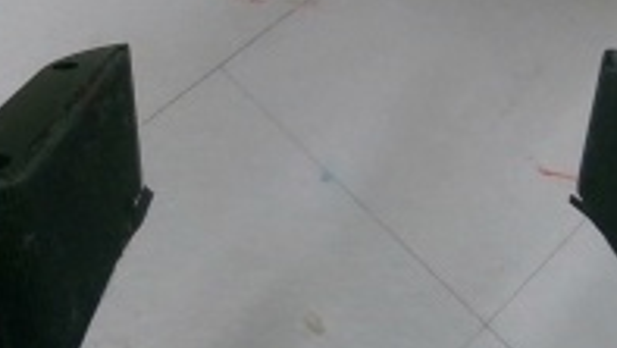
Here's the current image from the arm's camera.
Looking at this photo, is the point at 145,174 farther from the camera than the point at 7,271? yep
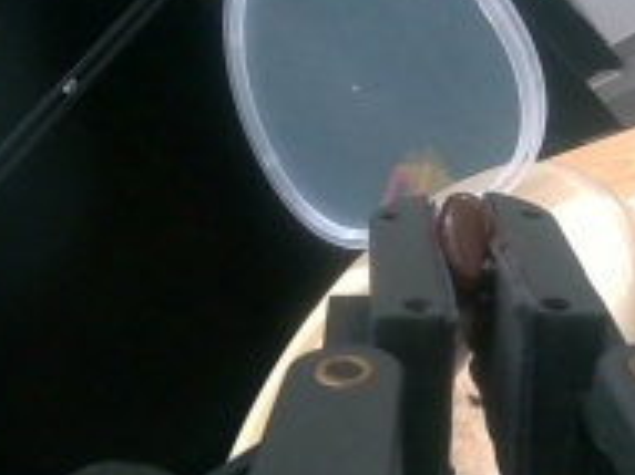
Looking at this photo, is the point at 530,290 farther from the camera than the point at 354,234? nope
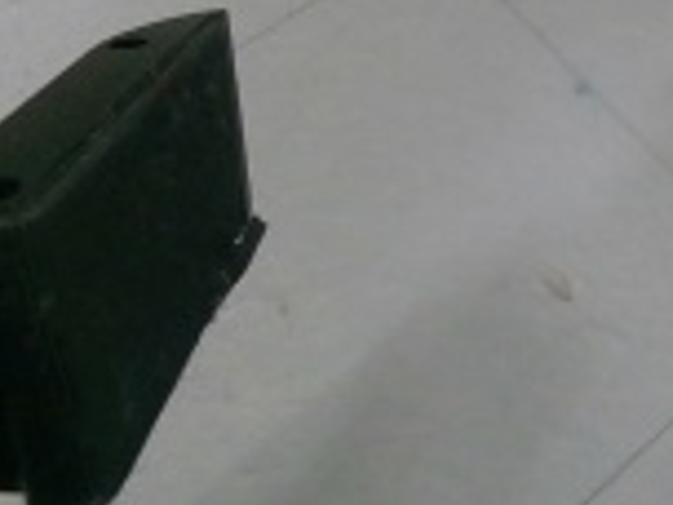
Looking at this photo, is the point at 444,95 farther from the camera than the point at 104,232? yep
